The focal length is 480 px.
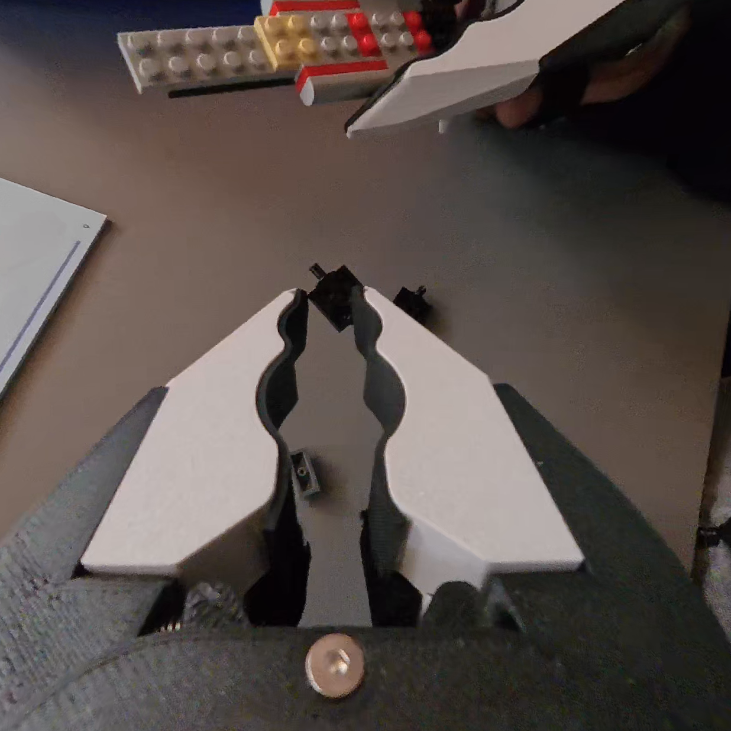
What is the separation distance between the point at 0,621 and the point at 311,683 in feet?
0.128

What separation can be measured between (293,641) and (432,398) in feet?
0.165

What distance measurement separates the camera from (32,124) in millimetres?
183

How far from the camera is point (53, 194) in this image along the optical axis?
176mm

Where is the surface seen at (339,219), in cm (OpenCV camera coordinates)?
(-1.2, -6.8, 21.6)

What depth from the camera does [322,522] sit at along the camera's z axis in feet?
0.549

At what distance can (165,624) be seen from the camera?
0.061m

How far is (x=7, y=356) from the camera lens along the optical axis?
15.0 centimetres

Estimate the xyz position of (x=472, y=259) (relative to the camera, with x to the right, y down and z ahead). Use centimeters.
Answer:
(5.1, -5.2, 23.3)

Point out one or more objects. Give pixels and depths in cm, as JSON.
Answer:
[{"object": "counter", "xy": [196, 169], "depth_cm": 20.0}]

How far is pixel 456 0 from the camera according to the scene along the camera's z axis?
19.7 cm

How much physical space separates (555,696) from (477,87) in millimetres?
161

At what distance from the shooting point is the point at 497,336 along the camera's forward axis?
0.221m

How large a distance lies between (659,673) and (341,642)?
1.40 inches

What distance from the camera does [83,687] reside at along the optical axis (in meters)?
0.049
